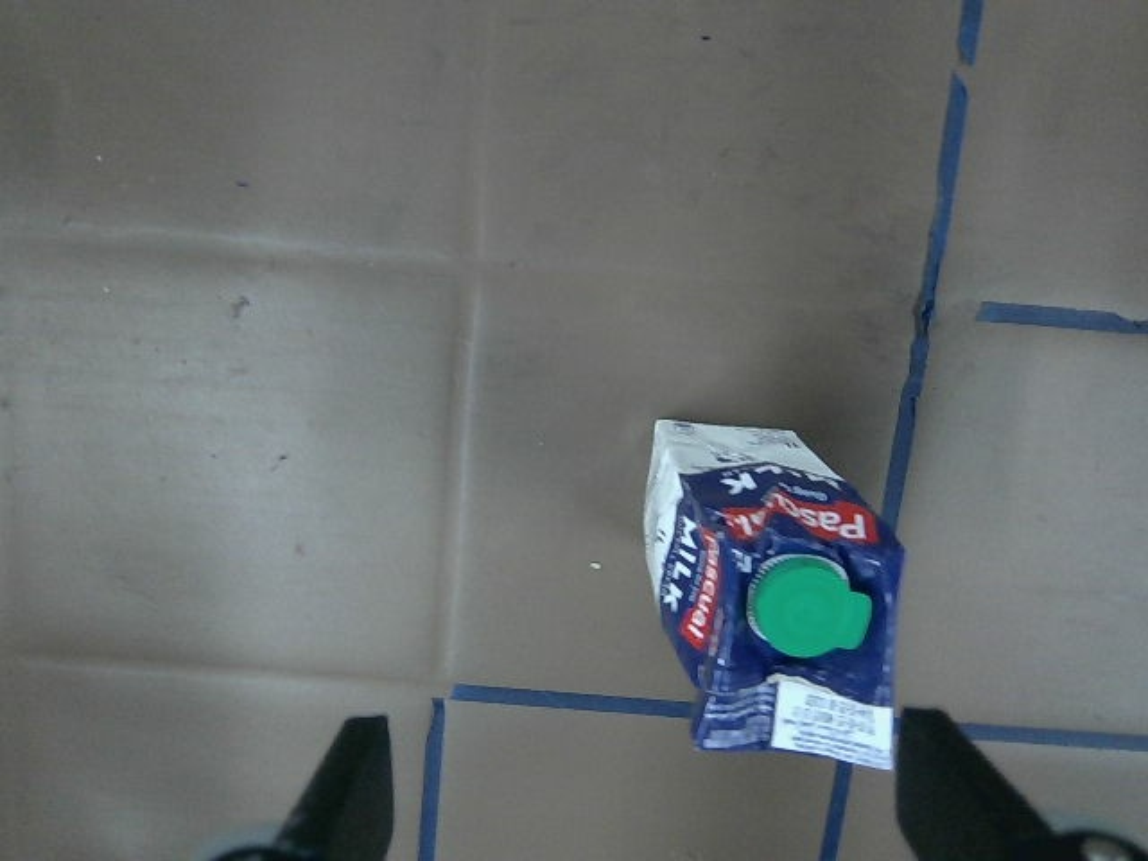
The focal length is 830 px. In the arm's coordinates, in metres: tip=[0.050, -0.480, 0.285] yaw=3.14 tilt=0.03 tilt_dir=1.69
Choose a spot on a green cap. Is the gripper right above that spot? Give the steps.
Green cap: pixel (802, 608)
Going straight down, the gripper lands at: (602, 468)
Offset right in the image ≈ 0.058 m
Offset up in the image ≈ -0.012 m
Image right, in the arm's axes = (cos(yaw), sin(yaw)) = (cos(3.14), sin(3.14)) = (-1.000, 0.002)
Image up, in the arm's axes = (-sin(yaw), cos(yaw)) = (-0.002, -1.000)
Move = offset right * image right + offset up * image up = 0.058 * (-1.000, 0.002) + (-0.012) * (-0.002, -1.000) = (-0.058, 0.012) m
New position = tip + move = (0.050, -0.480) + (-0.058, 0.012) = (-0.008, -0.468) m
Distance to move = sqrt((-0.058)^2 + 0.012^2) = 0.059 m
Lined up (within 0.02 m)? 0.059 >= 0.02, so no
